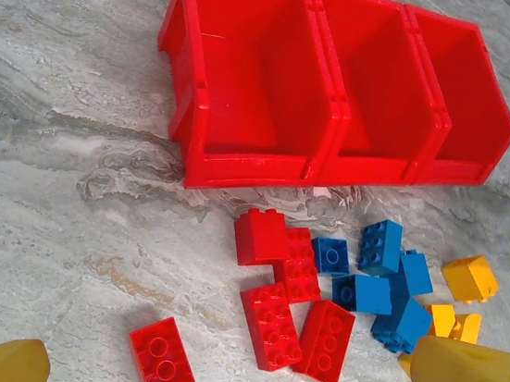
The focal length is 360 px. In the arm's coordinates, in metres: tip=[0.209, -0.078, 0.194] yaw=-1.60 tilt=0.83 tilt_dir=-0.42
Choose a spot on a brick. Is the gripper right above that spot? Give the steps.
Brick: pixel (161, 359)
Where the gripper would land: (131, 345)
Gap right in the picture ≈ 0.021 m
Gap up in the picture ≈ -0.009 m
Picture right, in the arm's axes = (cos(yaw), sin(yaw)) = (cos(-1.60), sin(-1.60)) = (-0.029, -1.000)
Picture up, in the arm's axes = (-sin(yaw), cos(yaw)) = (1.000, -0.029)
Move = gap right × picture right + gap up × picture up = 0.021 × (-0.029, -1.000) + (-0.009) × (1.000, -0.029) = (-0.010, -0.021) m
Goal = tip + move = (0.209, -0.078) + (-0.010, -0.021) = (0.199, -0.099) m
Length of the move = √((-0.010)² + (-0.021)²) = 0.023 m
Lined up (within 0.02 m)? 0.023 ≥ 0.02, so no
